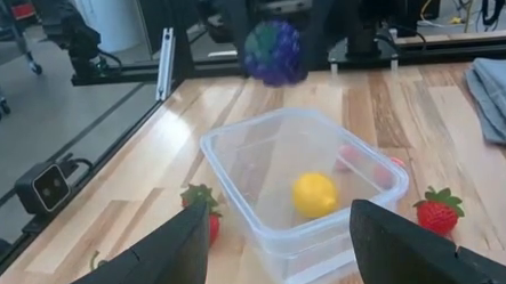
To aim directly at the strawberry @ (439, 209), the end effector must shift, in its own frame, down.
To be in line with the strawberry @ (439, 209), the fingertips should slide 15.2 cm right.
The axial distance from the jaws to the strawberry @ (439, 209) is 17.9 cm.
